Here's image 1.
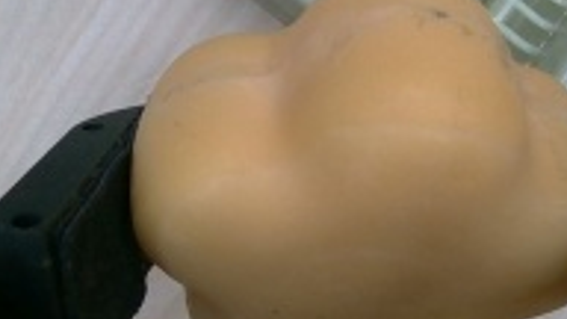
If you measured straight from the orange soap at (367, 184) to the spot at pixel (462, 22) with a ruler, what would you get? 2.3 centimeters
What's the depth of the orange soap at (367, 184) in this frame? 7.0 centimeters
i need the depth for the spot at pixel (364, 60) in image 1 7.1 centimeters
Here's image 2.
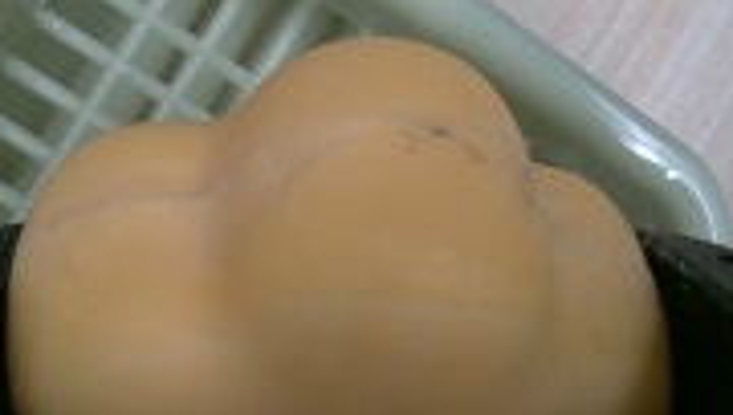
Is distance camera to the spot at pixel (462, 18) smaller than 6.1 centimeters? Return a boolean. false
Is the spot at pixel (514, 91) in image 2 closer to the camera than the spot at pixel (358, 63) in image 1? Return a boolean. false
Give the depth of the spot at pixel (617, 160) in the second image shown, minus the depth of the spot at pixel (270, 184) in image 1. 5.7 centimeters
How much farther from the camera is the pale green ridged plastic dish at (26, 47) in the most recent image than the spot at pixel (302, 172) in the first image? 5.7 centimeters
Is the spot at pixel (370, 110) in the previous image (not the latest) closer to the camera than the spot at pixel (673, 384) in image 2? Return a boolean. true
